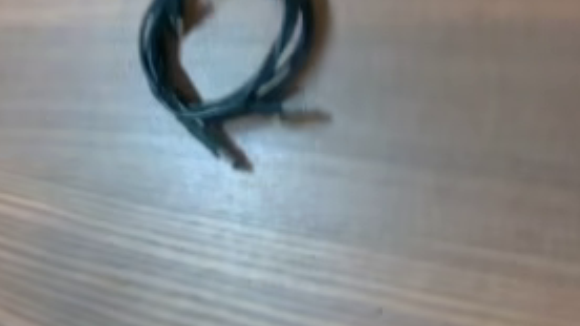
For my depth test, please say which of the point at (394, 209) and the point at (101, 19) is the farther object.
The point at (101, 19), it's more distant.
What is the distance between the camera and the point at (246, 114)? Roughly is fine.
Somewhere near 41 cm.
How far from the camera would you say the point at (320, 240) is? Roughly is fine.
Roughly 37 cm.
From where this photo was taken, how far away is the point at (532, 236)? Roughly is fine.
It's roughly 33 cm from the lens.
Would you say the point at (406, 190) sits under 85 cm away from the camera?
yes
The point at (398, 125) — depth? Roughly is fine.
It's about 37 cm away.
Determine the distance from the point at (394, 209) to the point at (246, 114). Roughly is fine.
~11 cm
